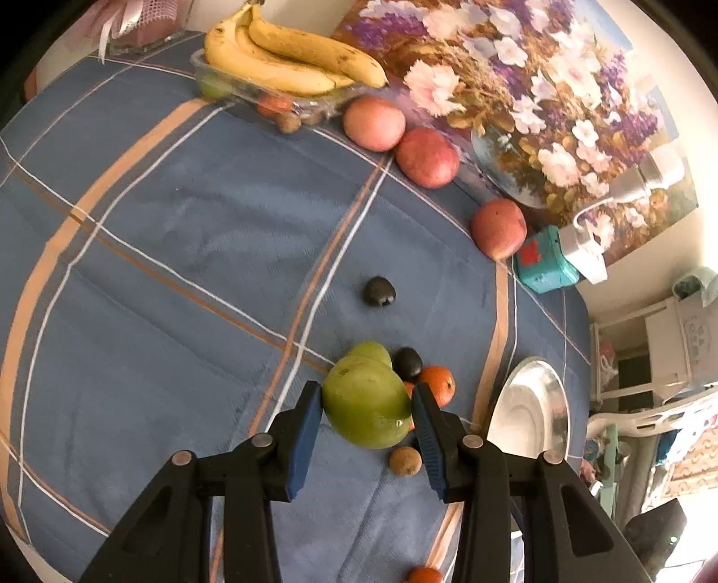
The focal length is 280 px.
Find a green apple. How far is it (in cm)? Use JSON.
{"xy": [365, 399], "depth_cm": 10.5}
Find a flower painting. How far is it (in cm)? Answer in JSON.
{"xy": [562, 140], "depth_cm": 23.4}
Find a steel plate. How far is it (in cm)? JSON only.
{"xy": [529, 424], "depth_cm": 30.1}
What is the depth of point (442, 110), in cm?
26.3
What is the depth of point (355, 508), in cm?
17.5
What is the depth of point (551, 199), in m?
0.310
